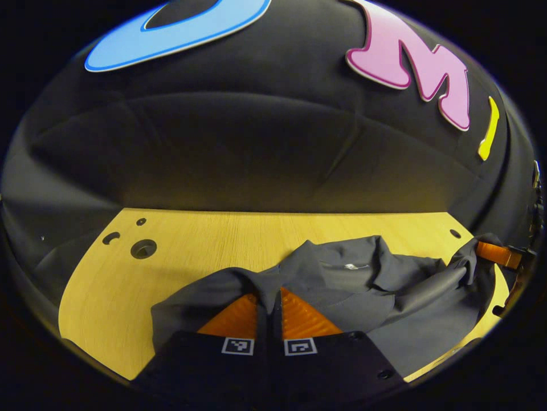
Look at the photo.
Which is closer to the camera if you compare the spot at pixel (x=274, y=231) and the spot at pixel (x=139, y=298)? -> the spot at pixel (x=139, y=298)
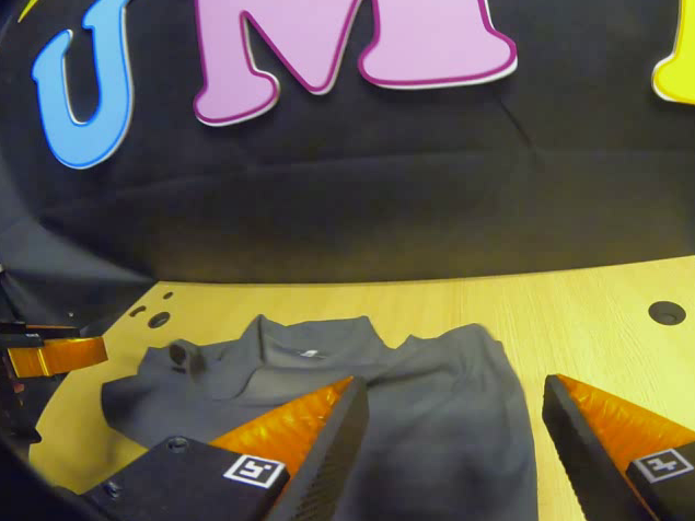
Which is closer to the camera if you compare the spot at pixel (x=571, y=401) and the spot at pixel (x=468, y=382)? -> the spot at pixel (x=571, y=401)
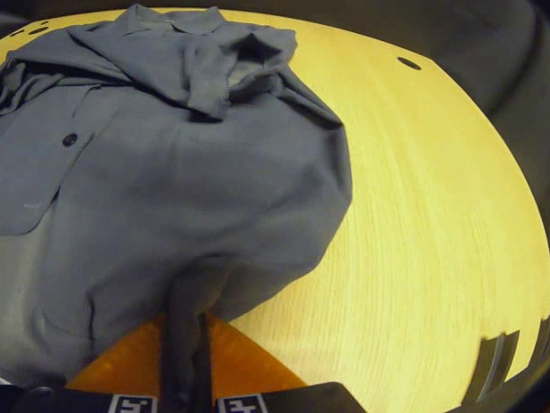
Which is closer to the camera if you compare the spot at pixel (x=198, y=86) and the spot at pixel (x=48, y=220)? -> the spot at pixel (x=48, y=220)
